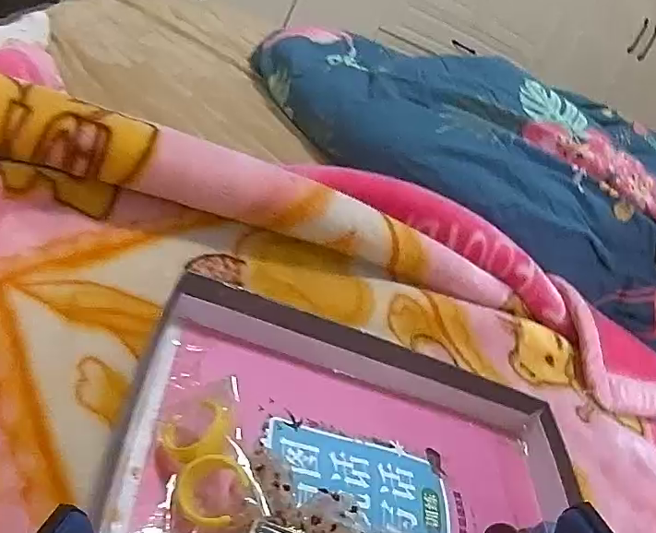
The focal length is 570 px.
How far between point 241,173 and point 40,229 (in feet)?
0.55

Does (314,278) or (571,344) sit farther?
(571,344)

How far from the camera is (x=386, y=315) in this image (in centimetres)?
49.2

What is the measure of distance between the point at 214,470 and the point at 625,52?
9.767 ft

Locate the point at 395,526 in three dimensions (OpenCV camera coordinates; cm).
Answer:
(4.1, 15.2, 31.0)

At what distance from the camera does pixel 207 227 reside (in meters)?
0.48

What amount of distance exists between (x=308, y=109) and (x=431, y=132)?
0.20 meters

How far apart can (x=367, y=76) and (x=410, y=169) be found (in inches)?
8.27

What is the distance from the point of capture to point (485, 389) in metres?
0.42

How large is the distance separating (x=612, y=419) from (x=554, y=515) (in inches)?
8.22

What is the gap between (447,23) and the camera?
2.48 metres

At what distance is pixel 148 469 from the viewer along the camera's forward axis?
10.73 inches

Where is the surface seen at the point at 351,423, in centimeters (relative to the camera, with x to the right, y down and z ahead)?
(1.6, 10.4, 36.7)

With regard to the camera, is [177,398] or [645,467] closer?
[177,398]

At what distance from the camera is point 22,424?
0.26m

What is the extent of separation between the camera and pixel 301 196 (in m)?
0.48

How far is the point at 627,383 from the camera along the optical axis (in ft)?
1.87

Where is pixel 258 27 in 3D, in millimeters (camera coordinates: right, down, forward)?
(-180, -648, 1427)

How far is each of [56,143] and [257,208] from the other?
0.17 metres

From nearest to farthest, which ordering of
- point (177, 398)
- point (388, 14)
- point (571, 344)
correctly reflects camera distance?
point (177, 398) → point (571, 344) → point (388, 14)

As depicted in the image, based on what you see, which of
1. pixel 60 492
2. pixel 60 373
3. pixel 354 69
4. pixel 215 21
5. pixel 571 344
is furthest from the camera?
pixel 215 21

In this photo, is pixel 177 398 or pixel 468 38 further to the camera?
pixel 468 38

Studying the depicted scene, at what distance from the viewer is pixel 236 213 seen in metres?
0.47
